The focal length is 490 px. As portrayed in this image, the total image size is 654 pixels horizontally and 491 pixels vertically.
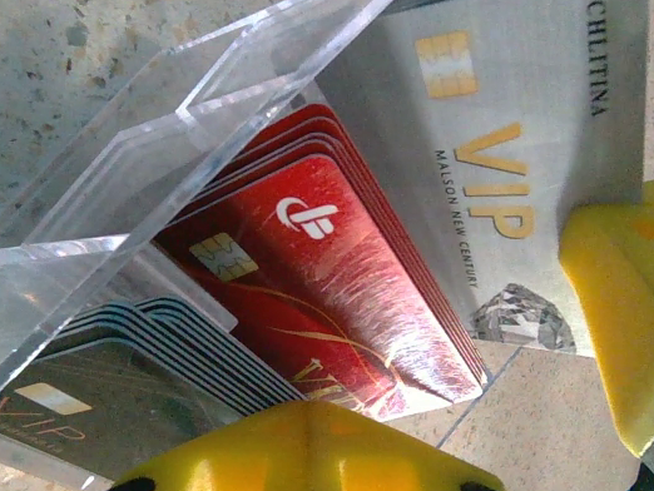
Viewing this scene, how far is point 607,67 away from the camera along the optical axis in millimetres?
73

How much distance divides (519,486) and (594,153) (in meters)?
0.32

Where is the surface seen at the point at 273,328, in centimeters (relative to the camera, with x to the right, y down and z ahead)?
(-1.1, 1.7, 9.8)

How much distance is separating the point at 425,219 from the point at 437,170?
1.4cm

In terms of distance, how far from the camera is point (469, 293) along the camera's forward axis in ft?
0.40

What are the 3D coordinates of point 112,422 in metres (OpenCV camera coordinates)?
(-0.037, 0.031, 0.082)

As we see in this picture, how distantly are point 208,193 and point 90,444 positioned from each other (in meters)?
0.05

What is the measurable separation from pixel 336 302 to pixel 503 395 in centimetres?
22.6

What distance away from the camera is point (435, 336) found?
4.10 inches

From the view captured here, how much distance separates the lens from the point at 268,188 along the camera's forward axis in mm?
75

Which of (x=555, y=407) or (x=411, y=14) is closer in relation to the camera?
(x=411, y=14)

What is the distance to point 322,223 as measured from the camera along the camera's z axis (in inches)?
3.17

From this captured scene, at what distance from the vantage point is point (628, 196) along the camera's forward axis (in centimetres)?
8.7

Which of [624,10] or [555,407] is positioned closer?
[624,10]

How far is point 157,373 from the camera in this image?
7.4 cm

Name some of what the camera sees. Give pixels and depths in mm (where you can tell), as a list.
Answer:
- silver card (500, 187): 96 mm
- tray (87, 249)

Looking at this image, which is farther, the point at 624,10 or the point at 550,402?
the point at 550,402

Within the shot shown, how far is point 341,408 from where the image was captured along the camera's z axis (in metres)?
0.09
